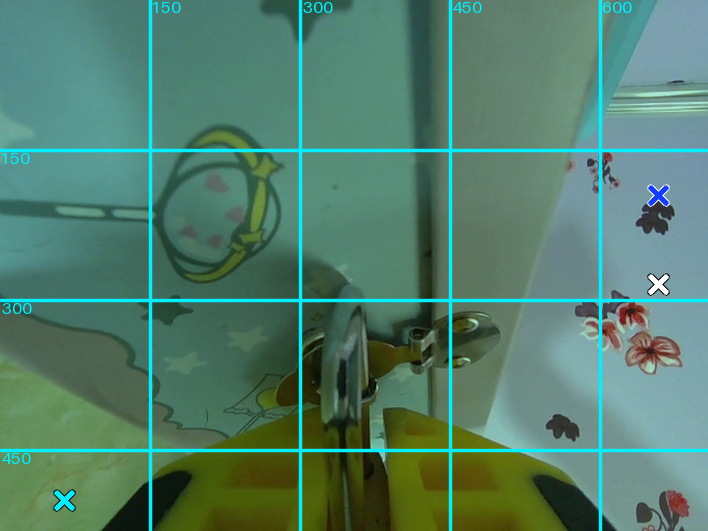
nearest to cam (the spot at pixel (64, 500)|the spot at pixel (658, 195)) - The spot at pixel (64, 500)
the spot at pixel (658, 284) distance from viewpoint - 614 mm
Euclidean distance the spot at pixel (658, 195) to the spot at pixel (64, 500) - 768 mm
